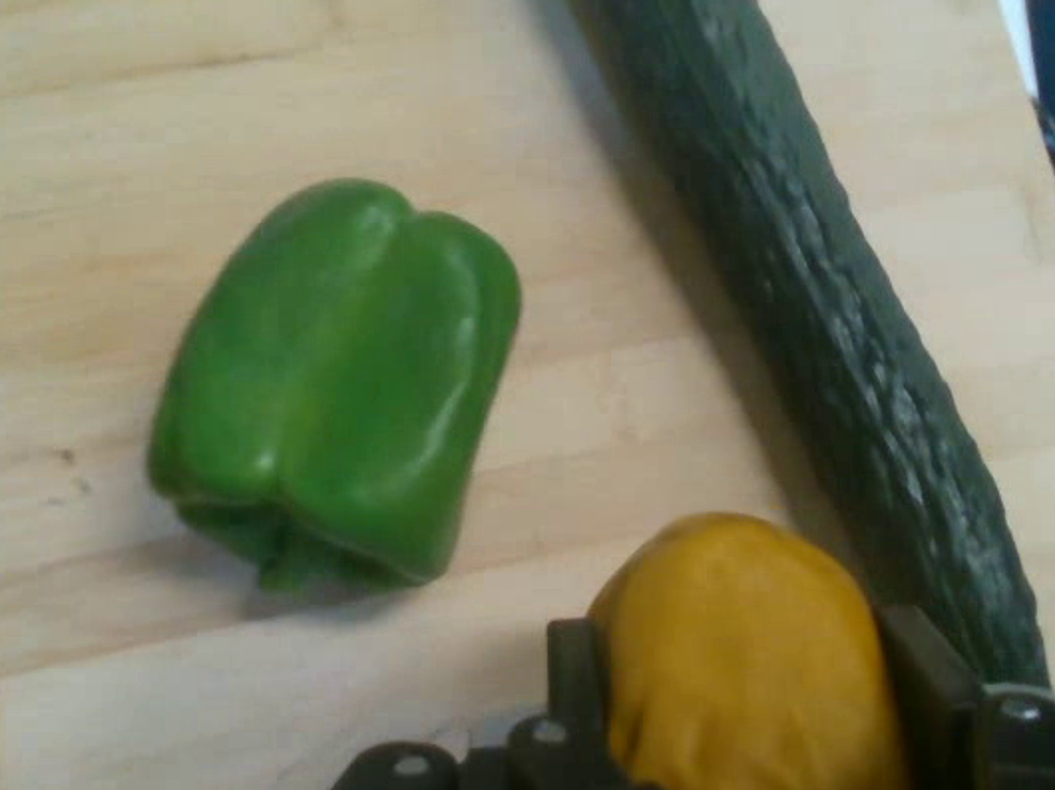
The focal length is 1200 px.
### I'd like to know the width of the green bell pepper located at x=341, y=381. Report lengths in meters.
About 0.062 meters, judging by the image.

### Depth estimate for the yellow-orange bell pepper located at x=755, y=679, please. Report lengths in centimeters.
That's 16.6 centimeters.

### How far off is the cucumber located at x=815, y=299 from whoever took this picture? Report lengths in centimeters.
Estimated at 27.7 centimeters.

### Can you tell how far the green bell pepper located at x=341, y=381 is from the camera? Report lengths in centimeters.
It's 23.8 centimeters away.

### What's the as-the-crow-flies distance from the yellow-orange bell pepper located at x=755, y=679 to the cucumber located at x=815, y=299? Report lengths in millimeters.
About 136 millimeters, straight-line.

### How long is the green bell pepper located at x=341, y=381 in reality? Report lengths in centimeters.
I'd guess 8.9 centimeters.

